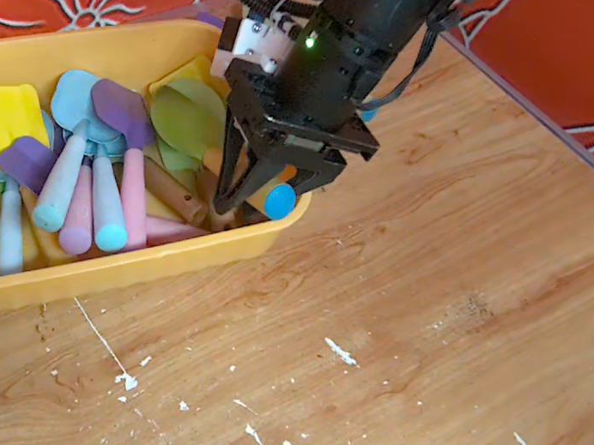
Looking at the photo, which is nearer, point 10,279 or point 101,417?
point 10,279

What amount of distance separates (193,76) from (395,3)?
0.271 m

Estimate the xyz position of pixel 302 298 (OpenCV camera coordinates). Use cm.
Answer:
(0.0, 6.1, 52.0)

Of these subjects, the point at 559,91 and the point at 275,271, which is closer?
the point at 275,271

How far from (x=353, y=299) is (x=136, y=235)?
0.199 meters

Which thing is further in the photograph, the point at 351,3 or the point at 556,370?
the point at 556,370

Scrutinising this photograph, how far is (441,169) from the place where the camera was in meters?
0.666

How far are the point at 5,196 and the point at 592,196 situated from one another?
58.3 cm

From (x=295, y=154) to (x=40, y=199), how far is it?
0.637 feet

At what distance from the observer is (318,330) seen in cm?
50.7

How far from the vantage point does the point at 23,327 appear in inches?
16.40

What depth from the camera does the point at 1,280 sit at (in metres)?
0.359

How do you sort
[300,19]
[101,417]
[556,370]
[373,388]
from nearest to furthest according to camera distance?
[101,417]
[300,19]
[373,388]
[556,370]

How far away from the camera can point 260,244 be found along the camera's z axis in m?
0.484

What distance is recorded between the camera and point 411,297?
1.828 feet

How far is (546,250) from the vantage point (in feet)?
2.099

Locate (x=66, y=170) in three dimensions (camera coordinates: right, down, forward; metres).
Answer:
(-0.188, -0.042, 0.449)

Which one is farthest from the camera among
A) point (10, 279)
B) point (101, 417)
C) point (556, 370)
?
point (556, 370)

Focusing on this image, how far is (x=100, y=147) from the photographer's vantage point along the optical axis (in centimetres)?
50.5

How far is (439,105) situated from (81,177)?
1.401 feet

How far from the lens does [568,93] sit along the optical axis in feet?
2.714

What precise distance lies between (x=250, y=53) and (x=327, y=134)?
0.266ft

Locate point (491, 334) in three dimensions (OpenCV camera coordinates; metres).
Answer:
(0.150, 0.089, 0.561)
